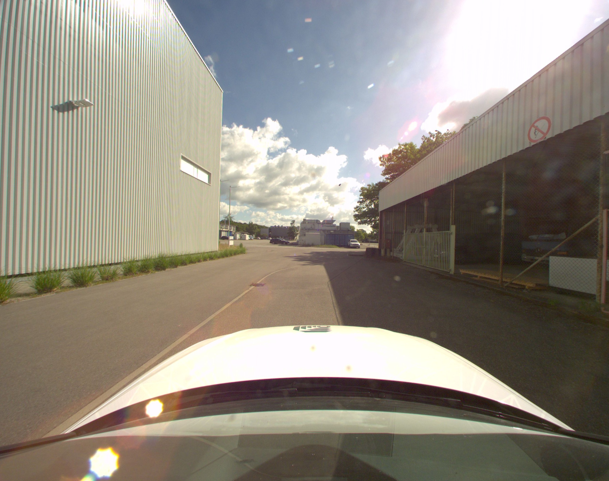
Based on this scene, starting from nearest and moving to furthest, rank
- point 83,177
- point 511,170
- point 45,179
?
point 45,179 → point 83,177 → point 511,170

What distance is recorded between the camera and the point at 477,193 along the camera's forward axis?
17129 mm

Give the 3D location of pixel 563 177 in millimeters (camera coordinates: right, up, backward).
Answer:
(13750, 3257, -12297)

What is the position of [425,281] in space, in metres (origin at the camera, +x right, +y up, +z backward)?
(4.14, -1.50, -8.11)

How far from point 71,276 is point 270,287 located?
5403 millimetres

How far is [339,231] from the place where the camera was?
159 ft

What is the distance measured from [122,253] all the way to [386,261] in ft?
47.2

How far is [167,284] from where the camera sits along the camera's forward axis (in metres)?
7.21

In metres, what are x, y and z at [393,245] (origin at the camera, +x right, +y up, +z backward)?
(7.35, -0.57, -19.86)

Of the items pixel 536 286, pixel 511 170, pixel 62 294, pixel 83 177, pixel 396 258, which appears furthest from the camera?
pixel 396 258

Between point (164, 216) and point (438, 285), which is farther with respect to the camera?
point (164, 216)

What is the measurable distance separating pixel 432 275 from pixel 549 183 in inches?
432

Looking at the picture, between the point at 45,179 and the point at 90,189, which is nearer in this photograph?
the point at 45,179

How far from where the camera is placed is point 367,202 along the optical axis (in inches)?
1235

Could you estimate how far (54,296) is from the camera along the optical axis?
5.42m

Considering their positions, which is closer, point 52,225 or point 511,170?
point 52,225

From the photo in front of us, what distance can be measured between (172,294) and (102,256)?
5.93 meters

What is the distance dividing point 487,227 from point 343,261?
13916 mm

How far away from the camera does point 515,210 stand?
768 inches

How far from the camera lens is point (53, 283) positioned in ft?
18.4

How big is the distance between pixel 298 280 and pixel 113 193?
8961mm

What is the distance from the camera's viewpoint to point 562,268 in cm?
588

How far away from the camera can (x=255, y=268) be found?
11.6 meters
